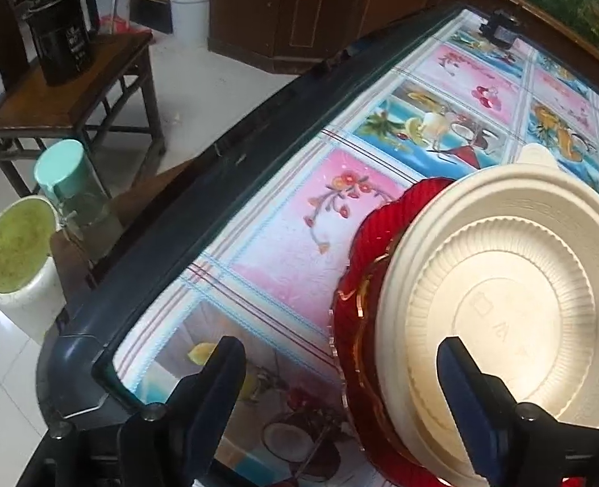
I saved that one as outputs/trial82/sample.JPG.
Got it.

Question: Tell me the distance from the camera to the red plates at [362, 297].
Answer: 14.4 centimeters

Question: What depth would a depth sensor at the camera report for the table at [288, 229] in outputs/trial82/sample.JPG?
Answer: 21.3 centimeters

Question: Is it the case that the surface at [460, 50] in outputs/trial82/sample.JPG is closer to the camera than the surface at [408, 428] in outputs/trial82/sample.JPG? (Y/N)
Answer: N

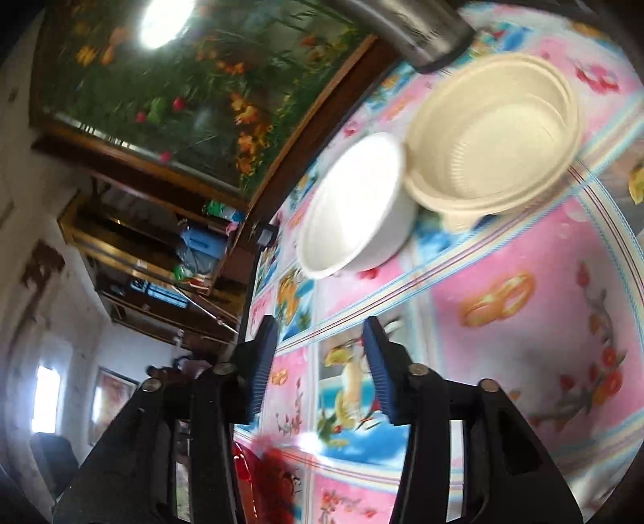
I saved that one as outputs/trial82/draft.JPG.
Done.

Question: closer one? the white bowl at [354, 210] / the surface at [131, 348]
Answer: the white bowl at [354, 210]

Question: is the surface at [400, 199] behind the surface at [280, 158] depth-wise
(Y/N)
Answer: N

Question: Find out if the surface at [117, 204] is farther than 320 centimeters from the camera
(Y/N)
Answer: N

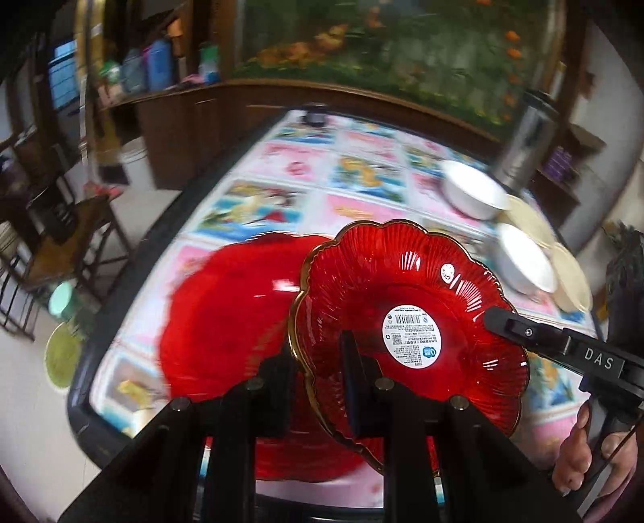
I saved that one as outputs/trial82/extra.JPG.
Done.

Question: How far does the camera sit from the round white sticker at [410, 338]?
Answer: 14.1 centimeters

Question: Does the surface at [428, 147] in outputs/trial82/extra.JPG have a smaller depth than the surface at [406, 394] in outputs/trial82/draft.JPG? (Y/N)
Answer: N

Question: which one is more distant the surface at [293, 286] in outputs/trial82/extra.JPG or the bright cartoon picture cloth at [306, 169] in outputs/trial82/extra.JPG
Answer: the bright cartoon picture cloth at [306, 169] in outputs/trial82/extra.JPG

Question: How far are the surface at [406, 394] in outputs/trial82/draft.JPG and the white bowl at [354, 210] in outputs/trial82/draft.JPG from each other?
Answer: 22.2 centimeters

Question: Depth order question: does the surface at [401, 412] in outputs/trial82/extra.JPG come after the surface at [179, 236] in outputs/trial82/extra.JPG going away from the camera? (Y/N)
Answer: N

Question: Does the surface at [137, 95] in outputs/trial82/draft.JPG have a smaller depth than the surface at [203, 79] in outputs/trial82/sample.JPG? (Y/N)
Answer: Y

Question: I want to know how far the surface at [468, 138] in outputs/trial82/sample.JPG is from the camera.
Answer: 28.6 centimeters

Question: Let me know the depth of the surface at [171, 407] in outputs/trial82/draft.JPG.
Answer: 6.2 centimeters

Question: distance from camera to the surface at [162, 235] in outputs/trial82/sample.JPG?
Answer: 19.9 centimeters

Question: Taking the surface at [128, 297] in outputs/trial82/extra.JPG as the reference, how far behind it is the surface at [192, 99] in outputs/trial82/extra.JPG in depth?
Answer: 76.8 centimeters

